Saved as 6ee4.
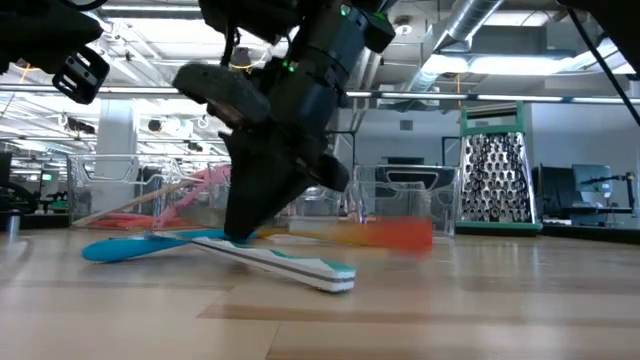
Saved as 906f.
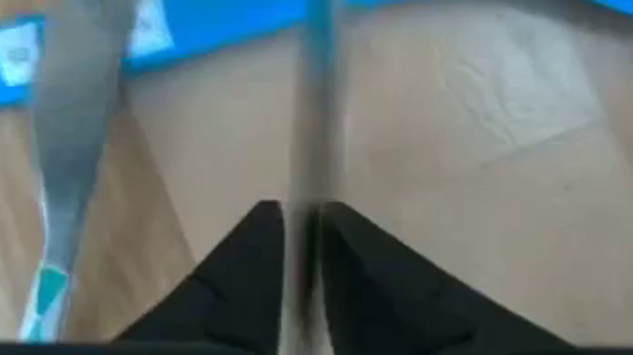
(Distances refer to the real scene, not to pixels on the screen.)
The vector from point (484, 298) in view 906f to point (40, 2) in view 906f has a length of 11 centimetres.
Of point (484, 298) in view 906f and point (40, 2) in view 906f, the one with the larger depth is point (40, 2) in view 906f.
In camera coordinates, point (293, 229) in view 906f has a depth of 12 centimetres.
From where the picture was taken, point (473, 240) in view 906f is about 12 centimetres away.
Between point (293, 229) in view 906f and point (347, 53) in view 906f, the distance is 4 centimetres.
